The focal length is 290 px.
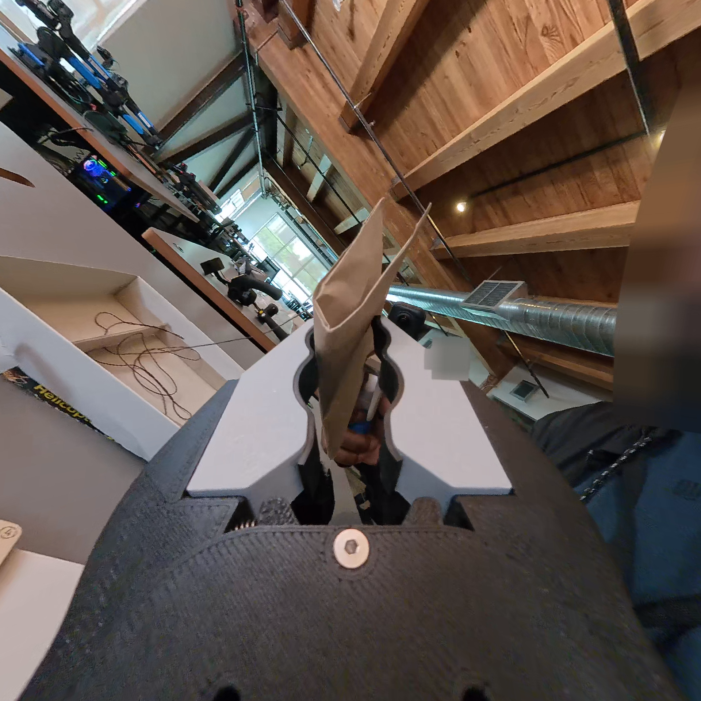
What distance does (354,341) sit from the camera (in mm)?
122

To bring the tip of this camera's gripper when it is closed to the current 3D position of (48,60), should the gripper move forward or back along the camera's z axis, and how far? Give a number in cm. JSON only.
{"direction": "forward", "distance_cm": 118.6}

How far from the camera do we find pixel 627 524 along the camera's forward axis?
26.9 centimetres

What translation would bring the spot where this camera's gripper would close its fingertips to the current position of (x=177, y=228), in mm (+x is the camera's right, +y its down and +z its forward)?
(-2916, -2054, 4818)

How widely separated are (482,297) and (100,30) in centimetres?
471.9

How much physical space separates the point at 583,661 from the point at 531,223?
13.641ft

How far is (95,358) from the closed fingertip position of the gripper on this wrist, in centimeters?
21.9

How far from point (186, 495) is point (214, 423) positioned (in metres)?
0.020

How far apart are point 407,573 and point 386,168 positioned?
551.0 centimetres

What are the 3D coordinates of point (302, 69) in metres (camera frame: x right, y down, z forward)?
(-0.669, -3.921, 4.099)

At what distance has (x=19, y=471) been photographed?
0.138 meters

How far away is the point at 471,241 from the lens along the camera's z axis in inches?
163.92

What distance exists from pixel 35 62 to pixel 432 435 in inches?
90.71

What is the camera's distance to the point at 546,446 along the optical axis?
0.397m

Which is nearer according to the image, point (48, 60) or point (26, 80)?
point (26, 80)

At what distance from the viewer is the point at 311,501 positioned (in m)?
0.261

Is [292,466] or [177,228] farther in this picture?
[177,228]

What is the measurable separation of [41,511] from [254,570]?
0.155 metres

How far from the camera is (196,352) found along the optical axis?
35.9 centimetres

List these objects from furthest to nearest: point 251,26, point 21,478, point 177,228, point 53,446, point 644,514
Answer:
1. point 177,228
2. point 251,26
3. point 644,514
4. point 53,446
5. point 21,478

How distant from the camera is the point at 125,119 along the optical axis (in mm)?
1858

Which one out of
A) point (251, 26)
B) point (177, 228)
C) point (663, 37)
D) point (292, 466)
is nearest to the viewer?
point (292, 466)

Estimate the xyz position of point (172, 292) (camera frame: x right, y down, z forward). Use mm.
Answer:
(-300, -98, 495)

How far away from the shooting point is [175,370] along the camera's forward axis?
31.4cm

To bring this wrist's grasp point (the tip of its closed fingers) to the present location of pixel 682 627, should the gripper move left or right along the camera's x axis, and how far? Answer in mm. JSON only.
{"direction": "right", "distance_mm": 232}

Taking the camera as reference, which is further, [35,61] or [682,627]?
[35,61]

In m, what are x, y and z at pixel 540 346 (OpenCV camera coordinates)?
(3.212, -0.071, 4.962)
